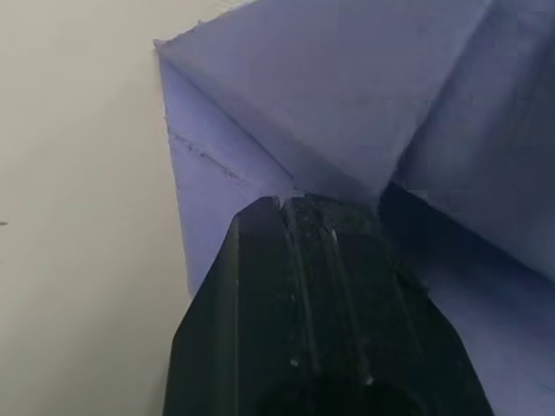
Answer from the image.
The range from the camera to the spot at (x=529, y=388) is 8.3 centimeters.
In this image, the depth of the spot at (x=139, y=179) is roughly 10.6 centimeters.
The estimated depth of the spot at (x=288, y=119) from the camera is 9.5 centimeters.
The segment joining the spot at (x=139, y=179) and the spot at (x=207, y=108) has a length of 1.9 centimeters.
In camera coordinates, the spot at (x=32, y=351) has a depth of 8.7 centimeters.
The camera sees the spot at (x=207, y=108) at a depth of 10.5 centimeters.
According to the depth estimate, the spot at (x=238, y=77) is 10.2 centimeters from the camera.
